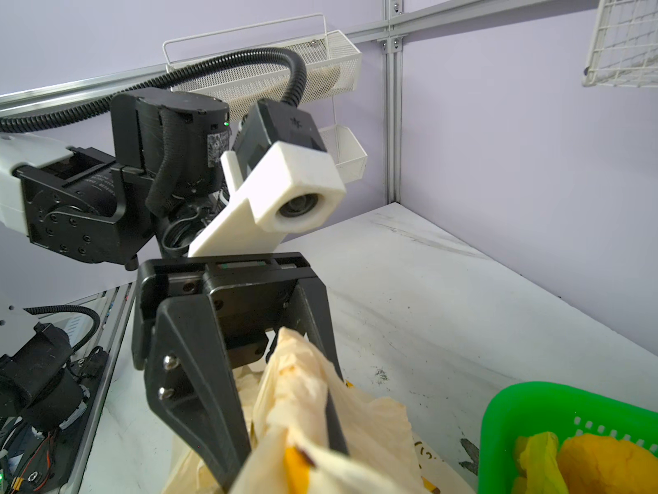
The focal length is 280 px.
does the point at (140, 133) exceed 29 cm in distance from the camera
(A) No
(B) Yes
A
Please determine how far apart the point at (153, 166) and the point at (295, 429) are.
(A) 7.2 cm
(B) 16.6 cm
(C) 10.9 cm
B
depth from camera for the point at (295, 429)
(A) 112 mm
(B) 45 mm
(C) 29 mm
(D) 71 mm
D
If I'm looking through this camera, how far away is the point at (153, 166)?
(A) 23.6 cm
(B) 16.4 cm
B
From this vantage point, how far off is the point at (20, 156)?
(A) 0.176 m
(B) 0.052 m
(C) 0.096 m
A
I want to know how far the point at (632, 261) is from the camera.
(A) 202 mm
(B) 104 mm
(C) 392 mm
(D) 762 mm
C
